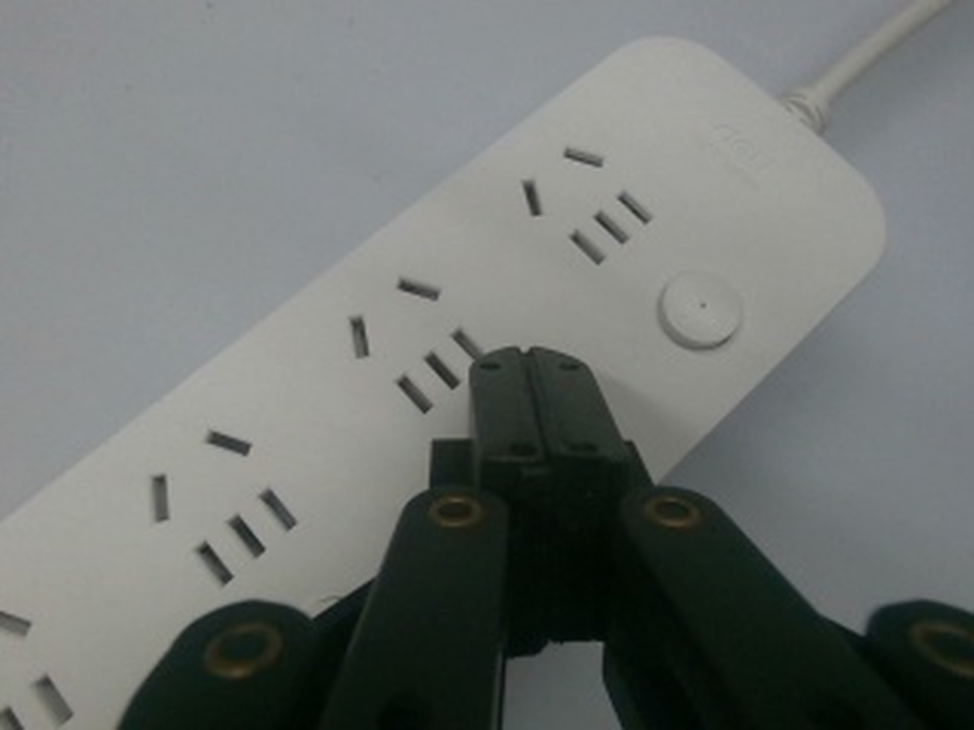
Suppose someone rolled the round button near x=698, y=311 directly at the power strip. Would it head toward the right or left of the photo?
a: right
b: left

b: left

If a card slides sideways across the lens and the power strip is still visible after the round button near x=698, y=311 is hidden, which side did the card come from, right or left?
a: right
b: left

a: right

